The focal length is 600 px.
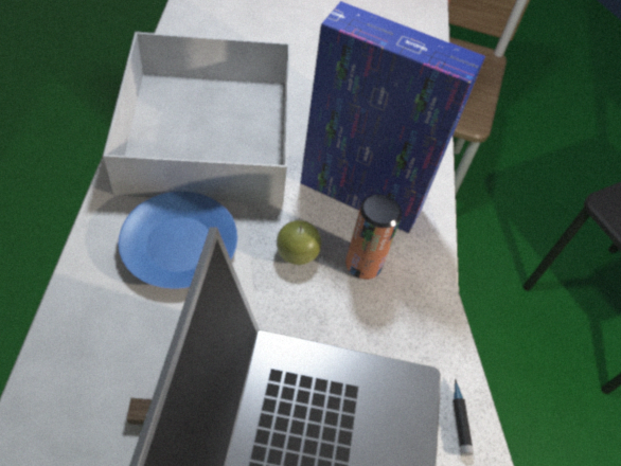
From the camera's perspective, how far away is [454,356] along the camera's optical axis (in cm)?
79.4

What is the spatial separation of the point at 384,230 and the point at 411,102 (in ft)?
0.518

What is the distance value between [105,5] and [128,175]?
6.875ft

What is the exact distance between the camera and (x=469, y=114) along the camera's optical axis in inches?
69.52

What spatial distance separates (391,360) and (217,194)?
0.347 meters

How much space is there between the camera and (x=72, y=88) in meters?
2.314

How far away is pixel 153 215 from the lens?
2.828 ft

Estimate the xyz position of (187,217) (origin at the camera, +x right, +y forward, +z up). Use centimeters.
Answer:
(-18.0, 87.4, 2.2)

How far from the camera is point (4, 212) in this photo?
1.960 meters

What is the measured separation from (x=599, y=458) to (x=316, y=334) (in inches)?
51.13

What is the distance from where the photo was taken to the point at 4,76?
7.595 feet

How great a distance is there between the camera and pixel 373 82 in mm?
723

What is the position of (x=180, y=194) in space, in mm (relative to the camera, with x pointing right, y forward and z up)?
(-190, 878, 57)

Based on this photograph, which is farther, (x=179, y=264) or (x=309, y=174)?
(x=309, y=174)

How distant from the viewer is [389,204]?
757mm

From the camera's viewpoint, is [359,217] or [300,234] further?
[300,234]

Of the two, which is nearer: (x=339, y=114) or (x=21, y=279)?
(x=339, y=114)
